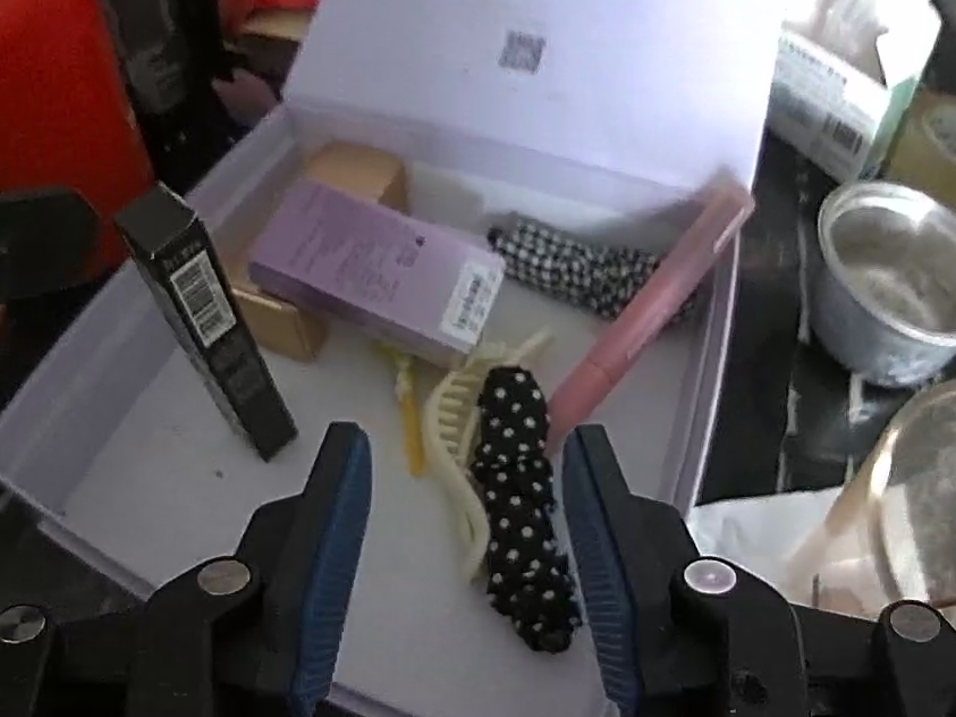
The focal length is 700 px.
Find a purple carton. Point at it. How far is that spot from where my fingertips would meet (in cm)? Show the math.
Where the fingertips would meet: pixel (472, 450), depth ≈ 12.9 cm
Purple carton: pixel (369, 268), depth ≈ 25.8 cm
Forward = object depth − fingertip depth = 25.8 − 12.9 = 12.9 cm
Right of the fingertips ≈ -3.7 cm
Down from the fingertips ≈ -3.3 cm
Straight-line distance = √(forward² + right² + down²) = √(12.9² + (-3.7)² + (-3.3)²) = 13.8 cm
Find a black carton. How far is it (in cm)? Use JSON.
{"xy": [210, 313], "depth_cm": 19.7}
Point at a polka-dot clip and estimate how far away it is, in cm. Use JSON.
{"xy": [522, 506], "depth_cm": 21.6}
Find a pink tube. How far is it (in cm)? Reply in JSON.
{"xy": [652, 302], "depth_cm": 25.2}
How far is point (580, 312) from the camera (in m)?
0.304
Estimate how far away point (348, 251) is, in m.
0.261
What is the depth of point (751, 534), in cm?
22.7
